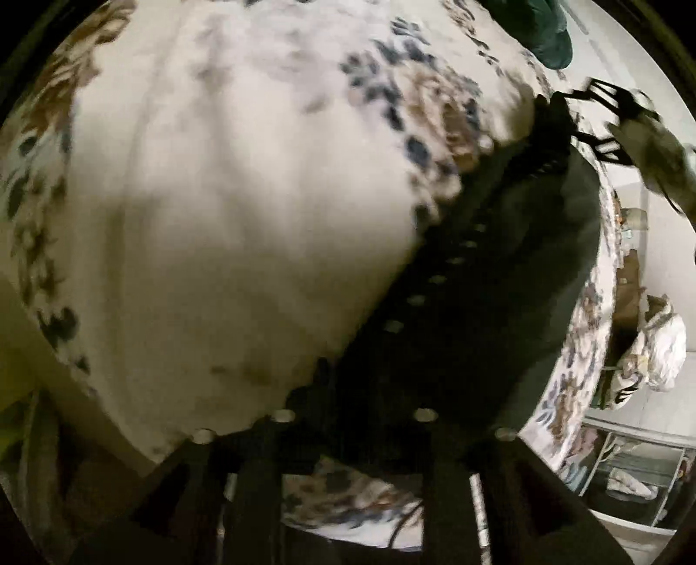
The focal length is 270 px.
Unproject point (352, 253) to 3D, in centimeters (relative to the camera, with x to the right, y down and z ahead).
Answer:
(0.0, -2.1, 13.7)

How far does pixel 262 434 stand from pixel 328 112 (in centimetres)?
15.3

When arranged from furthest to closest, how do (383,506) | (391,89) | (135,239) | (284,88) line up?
(383,506) → (391,89) → (284,88) → (135,239)

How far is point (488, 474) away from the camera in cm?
5.6

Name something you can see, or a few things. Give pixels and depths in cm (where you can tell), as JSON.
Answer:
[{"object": "white bag", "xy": [657, 348]}, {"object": "wire rack", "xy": [631, 470]}, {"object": "floral bedsheet", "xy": [226, 209], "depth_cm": 11.0}]

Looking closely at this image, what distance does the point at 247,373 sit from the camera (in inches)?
4.81

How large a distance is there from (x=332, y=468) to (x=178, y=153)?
21.9 cm

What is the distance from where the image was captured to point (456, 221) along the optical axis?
16.6cm

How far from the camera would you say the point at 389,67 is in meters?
0.144

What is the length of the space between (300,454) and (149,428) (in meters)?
0.094

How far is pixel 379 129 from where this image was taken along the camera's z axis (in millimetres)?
139

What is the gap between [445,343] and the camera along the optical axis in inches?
5.83

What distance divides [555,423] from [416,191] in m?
0.422

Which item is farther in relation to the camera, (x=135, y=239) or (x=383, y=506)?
(x=383, y=506)

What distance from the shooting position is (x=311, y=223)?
0.127 m

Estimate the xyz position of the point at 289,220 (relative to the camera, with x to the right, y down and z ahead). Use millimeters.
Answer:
(-31, -35, 122)

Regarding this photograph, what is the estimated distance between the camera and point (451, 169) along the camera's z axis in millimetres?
170

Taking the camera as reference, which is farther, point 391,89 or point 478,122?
point 478,122
